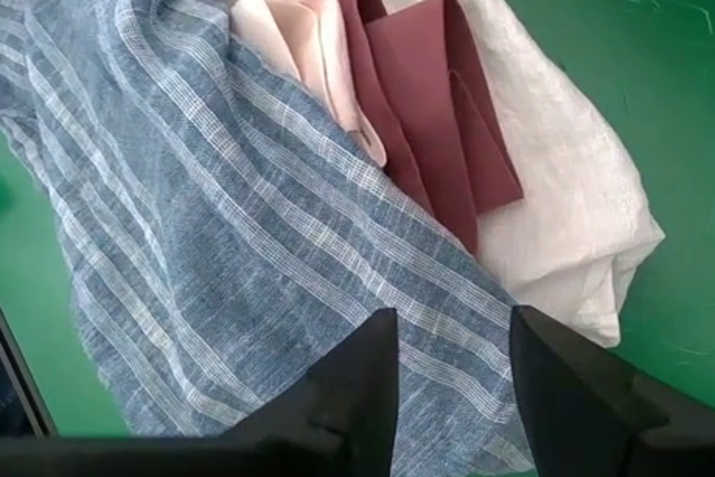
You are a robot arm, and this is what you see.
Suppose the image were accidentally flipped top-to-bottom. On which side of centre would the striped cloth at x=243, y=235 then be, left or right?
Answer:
left
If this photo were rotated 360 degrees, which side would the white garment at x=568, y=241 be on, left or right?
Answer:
right
